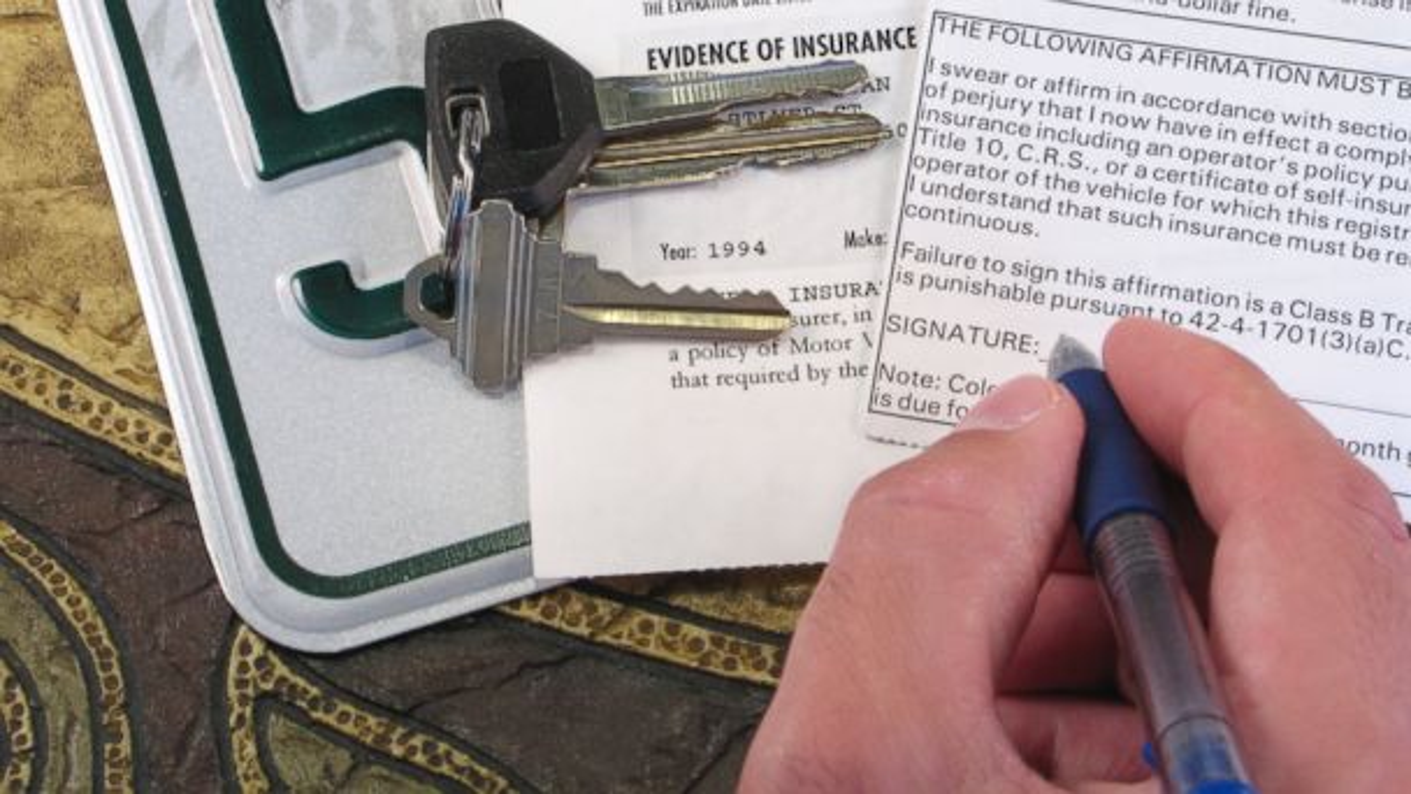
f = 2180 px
<question>What's the distance between the surface at (1393, 235) and the key ring located at (462, 177) (inches)? Format: JSON</question>
<answer>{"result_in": 6.0}</answer>
<question>Measure how far the surface at (727, 212) and the surface at (47, 660) are from each other. I need it in inches. Format: JSON</question>
<answer>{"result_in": 5.4}</answer>
<question>Work out how far the surface at (265, 542) is from the camera's viewpoint. I need it in inches. Format: JSON</question>
<answer>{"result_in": 14.3}</answer>
<question>From where this photo was taken, how far away is the key ring located at (462, 177) (inches)? Format: JSON</question>
<answer>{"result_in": 14.2}</answer>
<question>For this image, determine the depth of the surface at (1393, 235). I need it in inches. Format: JSON</question>
<answer>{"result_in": 14.1}</answer>
<question>the camera and the surface at (47, 660) more than 10 in apart? Format: JSON</question>
<answer>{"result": true}</answer>
